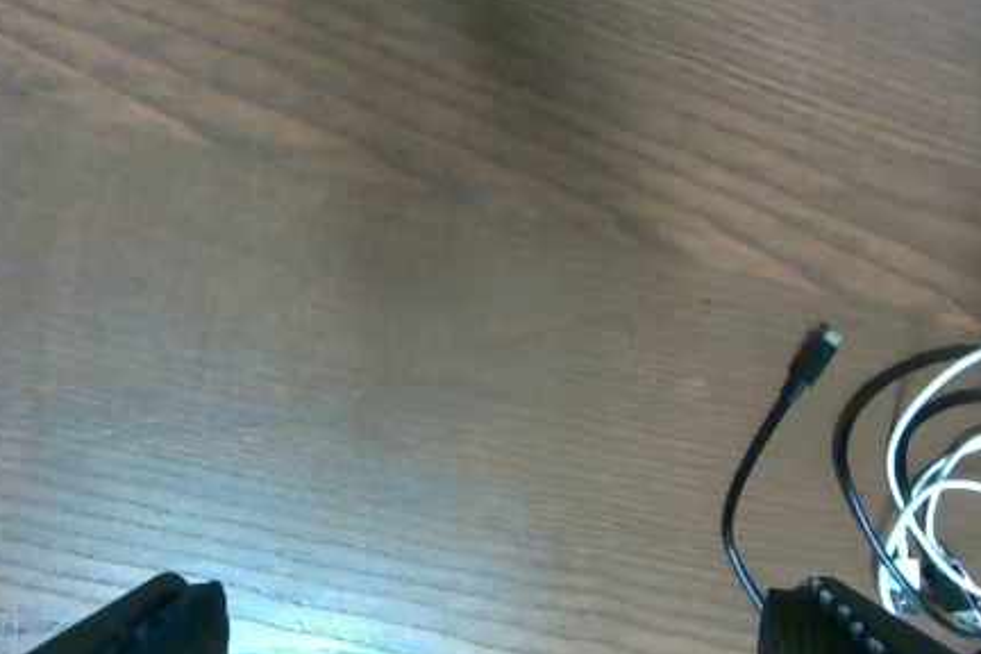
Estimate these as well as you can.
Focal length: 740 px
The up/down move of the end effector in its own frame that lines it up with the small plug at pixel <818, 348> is 7.0 cm down.
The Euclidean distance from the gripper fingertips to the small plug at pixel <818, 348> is 28.1 cm.
